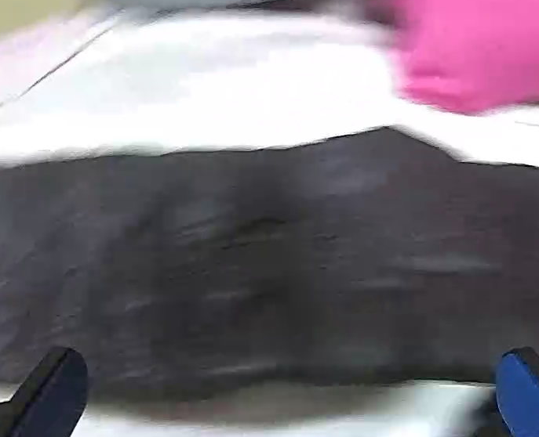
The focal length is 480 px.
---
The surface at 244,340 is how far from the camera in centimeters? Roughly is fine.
20

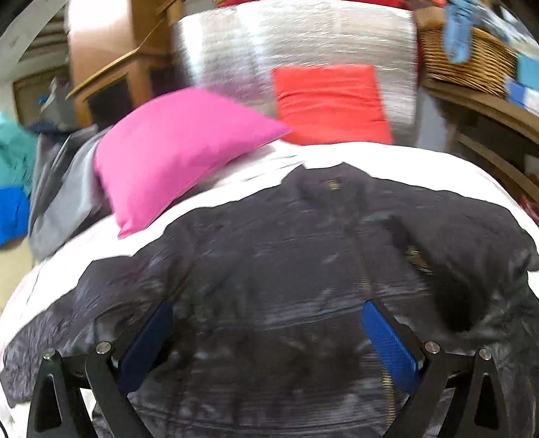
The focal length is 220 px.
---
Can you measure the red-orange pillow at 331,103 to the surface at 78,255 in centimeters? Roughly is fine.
86

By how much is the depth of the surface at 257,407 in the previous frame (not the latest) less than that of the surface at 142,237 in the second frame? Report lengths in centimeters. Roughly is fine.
14

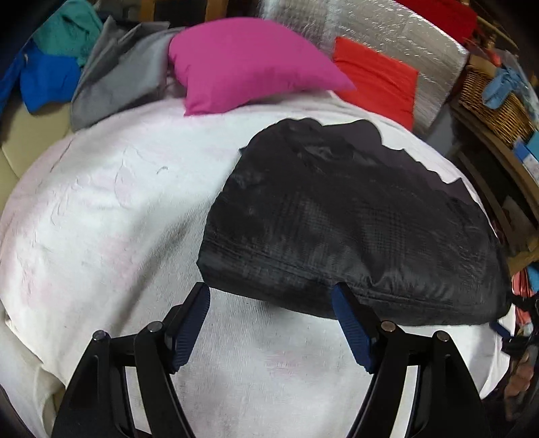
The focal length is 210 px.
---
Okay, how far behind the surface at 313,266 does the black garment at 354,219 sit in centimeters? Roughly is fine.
3

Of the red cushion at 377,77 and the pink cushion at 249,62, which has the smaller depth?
pink cushion

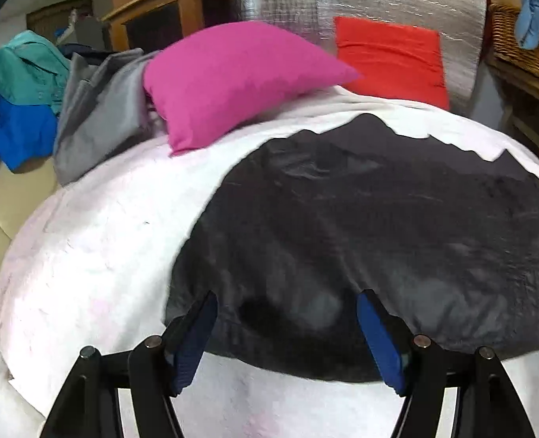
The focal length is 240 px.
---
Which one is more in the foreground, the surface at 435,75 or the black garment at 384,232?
black garment at 384,232

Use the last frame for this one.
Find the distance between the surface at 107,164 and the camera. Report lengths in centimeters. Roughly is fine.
44

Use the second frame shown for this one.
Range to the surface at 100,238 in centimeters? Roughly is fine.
38

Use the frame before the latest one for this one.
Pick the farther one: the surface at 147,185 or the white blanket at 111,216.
surface at 147,185

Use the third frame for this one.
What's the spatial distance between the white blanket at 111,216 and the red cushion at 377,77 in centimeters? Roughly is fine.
96

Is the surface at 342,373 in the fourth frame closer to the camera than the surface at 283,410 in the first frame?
Yes

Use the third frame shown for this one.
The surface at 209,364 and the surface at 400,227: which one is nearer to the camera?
surface at 209,364

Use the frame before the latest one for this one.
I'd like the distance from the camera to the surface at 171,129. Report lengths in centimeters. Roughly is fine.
29

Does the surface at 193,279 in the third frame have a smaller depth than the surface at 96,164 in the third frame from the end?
Yes

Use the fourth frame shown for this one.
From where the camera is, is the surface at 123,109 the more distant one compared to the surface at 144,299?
Yes

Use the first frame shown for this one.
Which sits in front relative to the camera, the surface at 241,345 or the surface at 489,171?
surface at 241,345

